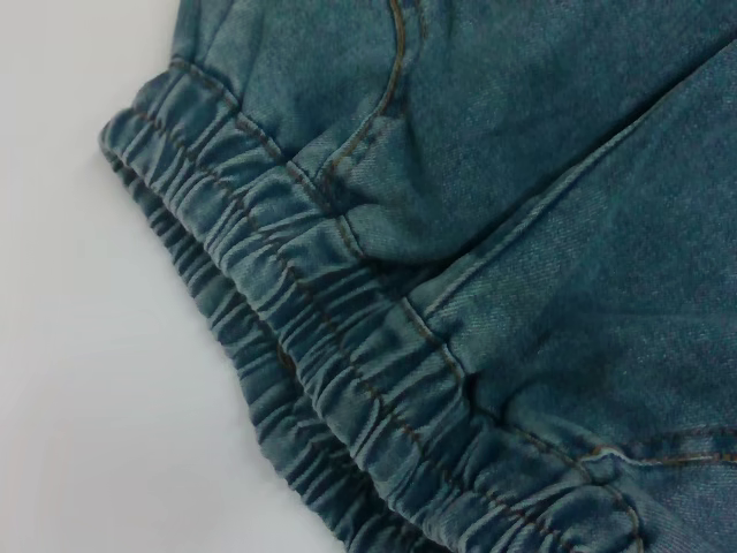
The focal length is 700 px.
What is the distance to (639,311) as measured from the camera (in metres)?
0.247

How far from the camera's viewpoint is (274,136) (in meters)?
0.264

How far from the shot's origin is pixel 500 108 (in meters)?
0.253

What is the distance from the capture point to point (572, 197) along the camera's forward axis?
24.4 cm

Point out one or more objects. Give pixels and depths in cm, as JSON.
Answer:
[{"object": "puckered waist", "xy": [346, 380], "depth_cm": 24.1}]

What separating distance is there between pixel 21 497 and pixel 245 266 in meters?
0.122

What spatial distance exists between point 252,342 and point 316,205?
55 mm

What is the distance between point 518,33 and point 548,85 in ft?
0.072

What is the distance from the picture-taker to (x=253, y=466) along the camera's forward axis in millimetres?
252

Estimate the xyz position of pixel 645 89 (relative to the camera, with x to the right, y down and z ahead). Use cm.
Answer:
(10.0, -6.7, 25.0)

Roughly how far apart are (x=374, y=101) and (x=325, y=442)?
126 mm

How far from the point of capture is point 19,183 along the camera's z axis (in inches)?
11.08

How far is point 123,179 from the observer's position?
272 millimetres

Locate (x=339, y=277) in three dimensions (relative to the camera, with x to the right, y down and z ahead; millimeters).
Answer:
(-8, -1, 250)

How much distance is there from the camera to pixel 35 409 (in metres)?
0.268
